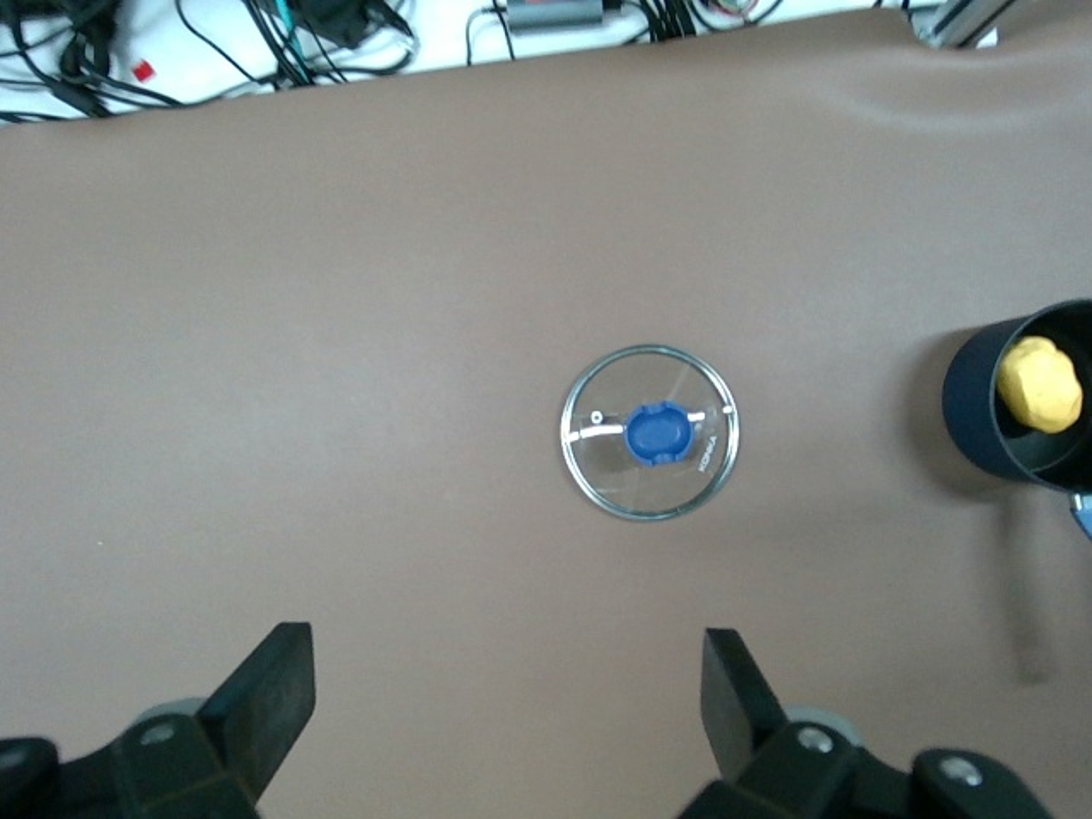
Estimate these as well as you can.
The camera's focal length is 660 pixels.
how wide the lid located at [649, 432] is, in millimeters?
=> 175 mm
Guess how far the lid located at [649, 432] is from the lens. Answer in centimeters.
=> 60.0 cm
